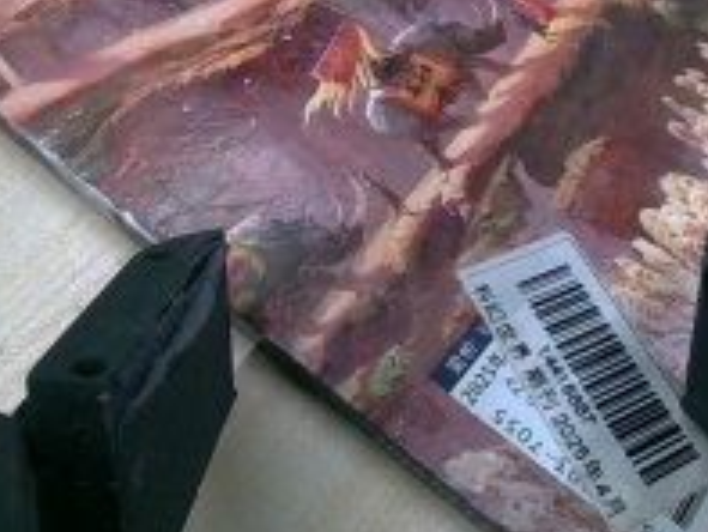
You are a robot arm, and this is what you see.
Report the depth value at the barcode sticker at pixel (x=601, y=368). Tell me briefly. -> The estimated depth of the barcode sticker at pixel (x=601, y=368) from the camera is 11.3 centimeters.
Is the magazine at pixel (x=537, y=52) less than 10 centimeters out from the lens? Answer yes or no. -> No
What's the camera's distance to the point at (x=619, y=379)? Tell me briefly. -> The point at (x=619, y=379) is at a depth of 11.2 centimeters.
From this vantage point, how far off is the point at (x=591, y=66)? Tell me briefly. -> From where the picture was taken, the point at (x=591, y=66) is about 13.9 centimeters away.
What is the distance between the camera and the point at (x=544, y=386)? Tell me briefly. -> Looking through the camera, the point at (x=544, y=386) is about 11.1 centimeters away.
